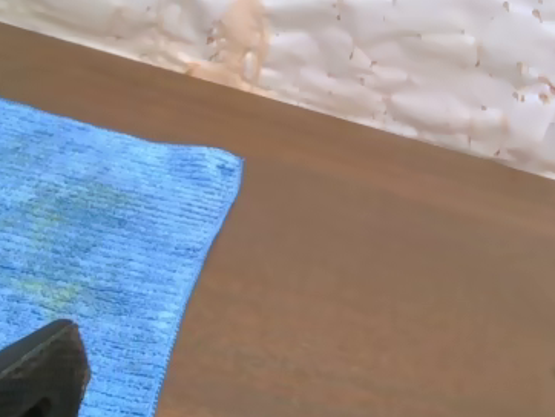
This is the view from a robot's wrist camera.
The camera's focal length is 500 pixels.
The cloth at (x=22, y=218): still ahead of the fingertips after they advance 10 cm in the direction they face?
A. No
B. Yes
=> B. Yes
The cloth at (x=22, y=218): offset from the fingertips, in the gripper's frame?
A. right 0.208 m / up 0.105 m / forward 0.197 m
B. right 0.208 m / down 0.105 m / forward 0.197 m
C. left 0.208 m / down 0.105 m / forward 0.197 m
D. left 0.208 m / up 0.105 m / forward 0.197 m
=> C. left 0.208 m / down 0.105 m / forward 0.197 m
